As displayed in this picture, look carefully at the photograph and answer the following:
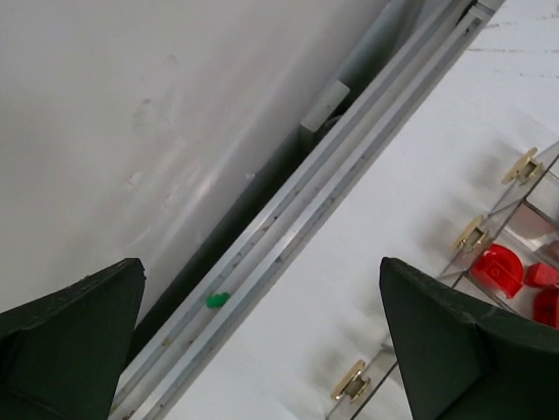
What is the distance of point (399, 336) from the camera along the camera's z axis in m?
0.127

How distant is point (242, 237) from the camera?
41.1cm

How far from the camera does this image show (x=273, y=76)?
31.1cm

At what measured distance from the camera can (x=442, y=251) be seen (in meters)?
0.371

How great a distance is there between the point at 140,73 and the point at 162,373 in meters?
0.276

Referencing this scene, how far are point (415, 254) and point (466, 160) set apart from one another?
109mm

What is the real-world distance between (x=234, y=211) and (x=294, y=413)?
7.97 inches

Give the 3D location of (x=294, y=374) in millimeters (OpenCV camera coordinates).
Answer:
(13, 145, 345)

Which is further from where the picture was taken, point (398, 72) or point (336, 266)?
point (398, 72)

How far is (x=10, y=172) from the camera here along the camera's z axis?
15.5 cm

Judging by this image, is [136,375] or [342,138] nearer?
[136,375]

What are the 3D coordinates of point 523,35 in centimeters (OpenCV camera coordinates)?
(26.2, -18.7, 43.2)

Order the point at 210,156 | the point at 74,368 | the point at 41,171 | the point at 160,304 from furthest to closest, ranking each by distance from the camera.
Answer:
the point at 160,304 → the point at 210,156 → the point at 41,171 → the point at 74,368

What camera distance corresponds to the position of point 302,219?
0.389 m

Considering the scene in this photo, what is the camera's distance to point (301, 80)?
1.201 feet

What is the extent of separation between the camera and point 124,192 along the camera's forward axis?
0.226m

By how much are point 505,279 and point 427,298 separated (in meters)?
0.296

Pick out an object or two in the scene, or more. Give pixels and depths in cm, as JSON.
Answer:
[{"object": "small green lego", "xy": [216, 300], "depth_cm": 38.3}, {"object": "metal rail", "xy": [352, 157], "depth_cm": 40.8}]
